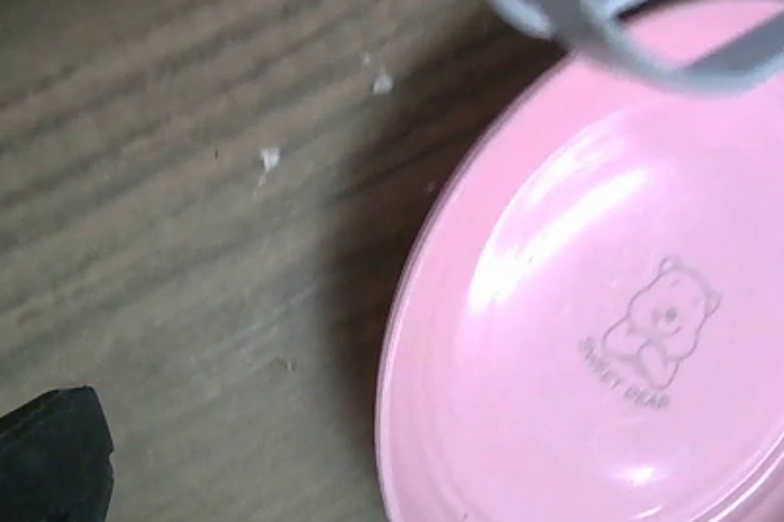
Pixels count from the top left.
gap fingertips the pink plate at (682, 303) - 16 centimetres
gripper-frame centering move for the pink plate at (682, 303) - right: 7 centimetres; down: 7 centimetres
